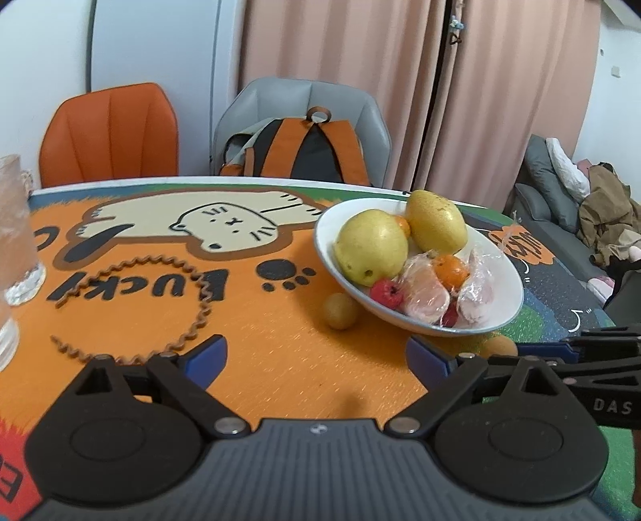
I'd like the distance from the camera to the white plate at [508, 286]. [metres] Somewhere near 0.240 m.
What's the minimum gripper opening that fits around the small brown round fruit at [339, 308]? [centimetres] About 2.5 cm across.
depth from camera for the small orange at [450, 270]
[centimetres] The small orange at [450, 270] sits about 23.5 cm away.
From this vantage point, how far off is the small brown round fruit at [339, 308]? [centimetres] I'd estimate 21.2 cm.
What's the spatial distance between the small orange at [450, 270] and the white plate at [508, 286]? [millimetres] I'd say 70 mm.
